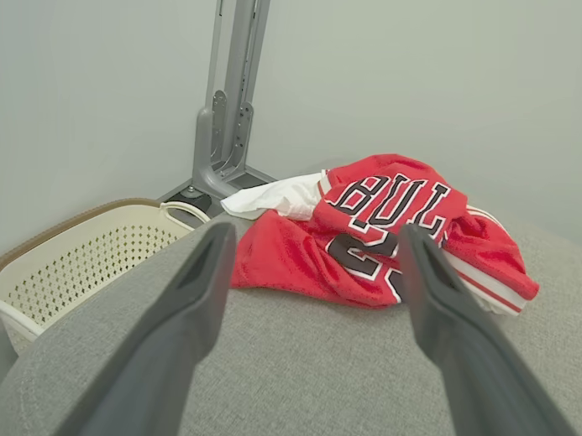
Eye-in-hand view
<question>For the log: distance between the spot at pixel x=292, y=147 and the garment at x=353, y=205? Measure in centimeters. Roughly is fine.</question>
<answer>56</answer>
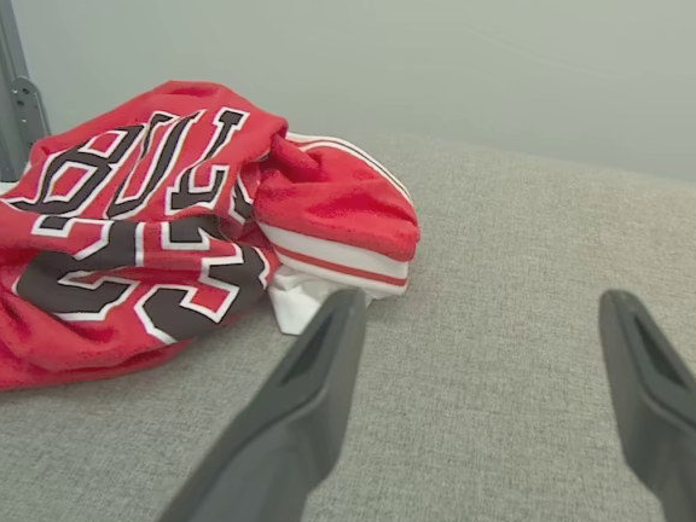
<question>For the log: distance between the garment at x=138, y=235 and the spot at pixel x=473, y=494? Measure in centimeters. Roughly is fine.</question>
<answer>15</answer>
